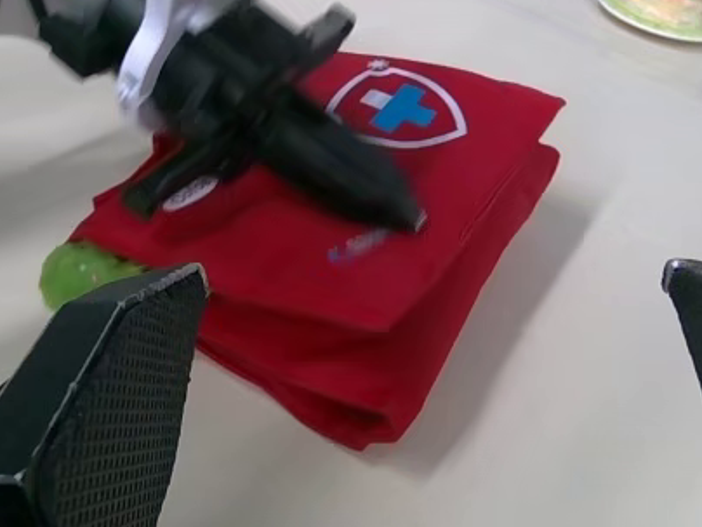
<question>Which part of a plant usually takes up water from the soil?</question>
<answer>The roots</answer>
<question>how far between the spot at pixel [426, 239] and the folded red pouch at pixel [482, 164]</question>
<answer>approximately 5.0 cm</answer>
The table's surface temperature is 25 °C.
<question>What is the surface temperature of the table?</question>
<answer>The table's surface temperature is 25 °C.</answer>
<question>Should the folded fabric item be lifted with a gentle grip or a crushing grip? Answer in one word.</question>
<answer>Gentle</answer>
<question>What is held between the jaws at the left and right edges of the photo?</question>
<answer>Nothing is held between those jaws.</answer>
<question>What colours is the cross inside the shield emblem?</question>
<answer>Blue and white</answer>
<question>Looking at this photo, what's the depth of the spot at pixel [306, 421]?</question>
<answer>approximately 24.9 cm</answer>
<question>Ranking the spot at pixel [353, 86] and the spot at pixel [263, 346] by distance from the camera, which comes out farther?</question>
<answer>the spot at pixel [353, 86]</answer>
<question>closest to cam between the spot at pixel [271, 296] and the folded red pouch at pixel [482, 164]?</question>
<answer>the spot at pixel [271, 296]</answer>
